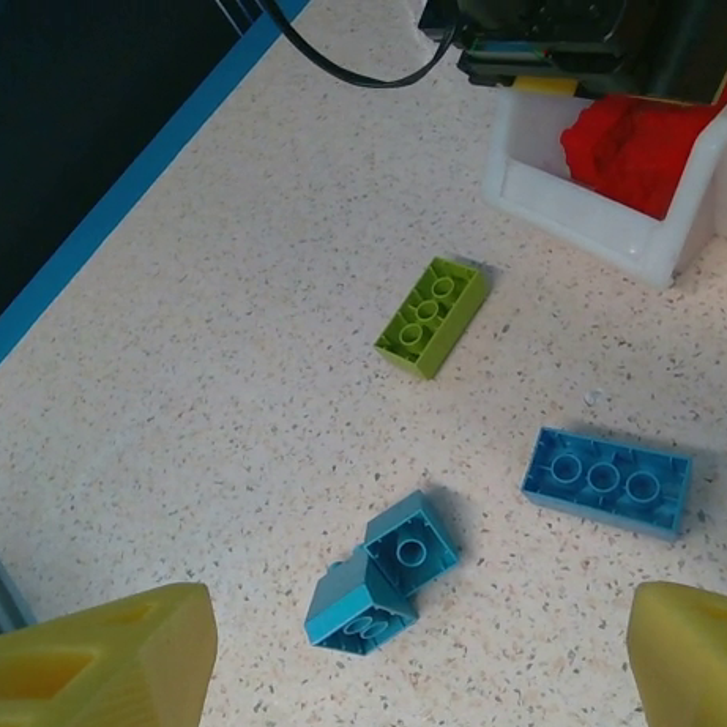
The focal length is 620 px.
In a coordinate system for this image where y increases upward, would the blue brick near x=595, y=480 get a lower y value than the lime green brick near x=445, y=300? Yes
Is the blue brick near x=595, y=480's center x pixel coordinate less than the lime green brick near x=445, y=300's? No
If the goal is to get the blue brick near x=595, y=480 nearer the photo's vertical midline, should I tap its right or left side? Right
